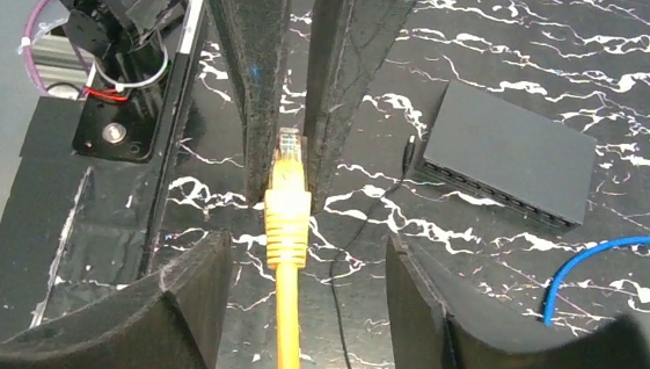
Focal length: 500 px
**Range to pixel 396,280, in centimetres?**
~11.5 centimetres

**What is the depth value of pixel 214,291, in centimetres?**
~12.3 centimetres

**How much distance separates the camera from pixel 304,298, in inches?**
~16.6 inches

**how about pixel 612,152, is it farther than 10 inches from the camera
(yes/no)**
yes

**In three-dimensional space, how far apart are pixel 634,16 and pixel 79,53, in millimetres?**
~634 millimetres

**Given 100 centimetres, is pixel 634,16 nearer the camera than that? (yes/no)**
yes

